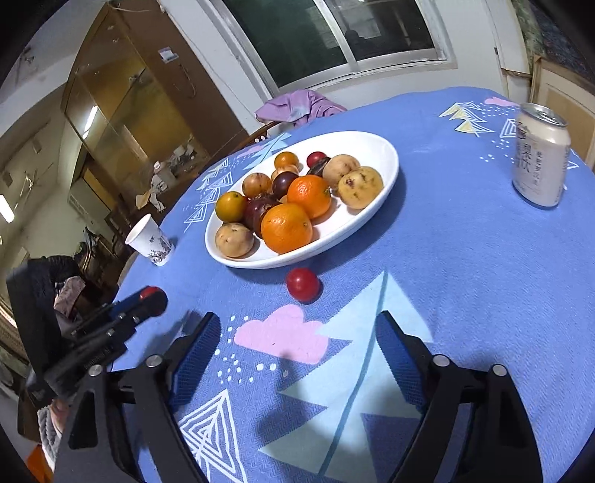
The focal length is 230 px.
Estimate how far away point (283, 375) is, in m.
0.16
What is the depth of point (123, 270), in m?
1.59
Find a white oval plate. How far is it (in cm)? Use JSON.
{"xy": [383, 156], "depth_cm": 23.8}
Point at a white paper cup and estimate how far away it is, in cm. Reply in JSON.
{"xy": [150, 242], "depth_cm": 34.6}
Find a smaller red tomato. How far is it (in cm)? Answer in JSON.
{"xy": [303, 284], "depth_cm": 18.0}
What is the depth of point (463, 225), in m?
0.17
